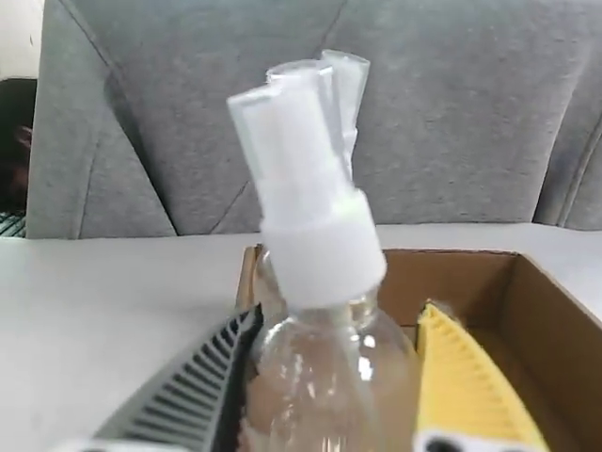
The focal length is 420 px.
(1) Can you tell if the spot at (469, 169) is more than 20 cm away from the camera?
a) Yes b) No
Solution: a
(2) Give me the direct distance from the spot at (469, 169) to the spot at (583, 76).
a) 29 cm b) 50 cm c) 17 cm d) 10 cm
Solution: d
(3) Tell me the distance from the camera to the spot at (401, 289).
a) 6 cm b) 24 cm c) 12 cm d) 48 cm
Solution: b
(4) Give me the range from the camera to the spot at (583, 76).
a) 14 cm b) 31 cm c) 21 cm d) 9 cm
Solution: b
(5) What depth would a depth sensor at the camera report for the spot at (450, 57)?
a) 19 cm b) 29 cm
Solution: b
(6) the spot at (98, 47) or the spot at (570, 124) nearer to camera
a) the spot at (98, 47) b) the spot at (570, 124)
Solution: a
(7) I need to know: is the spot at (70, 174) over 70 cm from the camera?
a) Yes b) No
Solution: b
(8) Roughly how far is the spot at (401, 289) from the spot at (98, 47) in the actual scene?
a) 5 cm b) 11 cm c) 24 cm d) 50 cm
Solution: c
